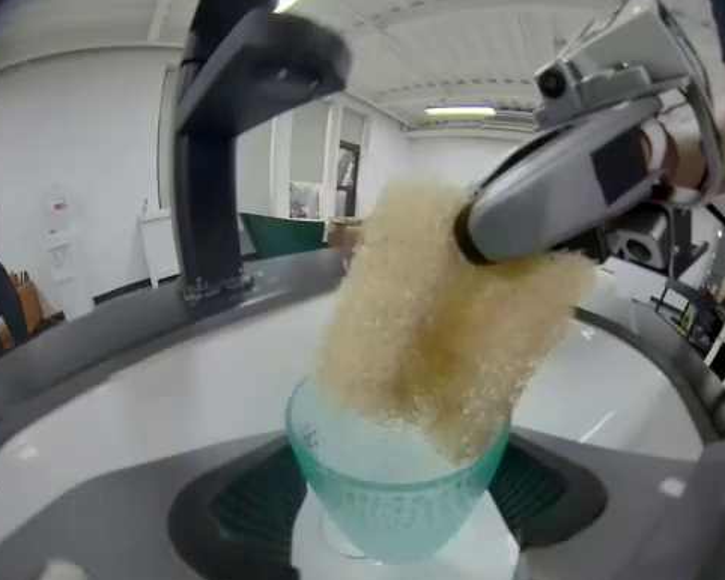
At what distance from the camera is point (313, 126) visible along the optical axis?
340.3cm

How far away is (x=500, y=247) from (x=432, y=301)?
1.09 inches

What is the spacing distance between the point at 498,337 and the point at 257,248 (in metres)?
3.265

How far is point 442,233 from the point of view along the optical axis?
71 millimetres

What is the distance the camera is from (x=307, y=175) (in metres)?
3.669

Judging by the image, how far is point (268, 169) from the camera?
122.08 inches

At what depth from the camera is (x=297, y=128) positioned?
10.540 ft

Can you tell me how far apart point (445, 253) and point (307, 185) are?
13.715 feet

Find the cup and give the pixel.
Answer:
(390, 471)

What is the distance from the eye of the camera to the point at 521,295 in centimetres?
6.9

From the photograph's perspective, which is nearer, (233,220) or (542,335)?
(542,335)

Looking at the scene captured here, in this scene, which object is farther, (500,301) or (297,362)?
(297,362)

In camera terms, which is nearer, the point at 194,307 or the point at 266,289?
the point at 194,307

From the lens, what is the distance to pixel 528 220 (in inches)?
2.35

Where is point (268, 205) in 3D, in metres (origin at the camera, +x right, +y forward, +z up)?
(-1.404, 3.283, 1.276)

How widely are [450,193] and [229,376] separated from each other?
14.3 centimetres

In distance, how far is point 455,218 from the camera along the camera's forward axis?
0.232 ft

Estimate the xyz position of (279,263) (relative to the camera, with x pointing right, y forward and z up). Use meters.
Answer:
(-0.085, 0.231, 0.028)
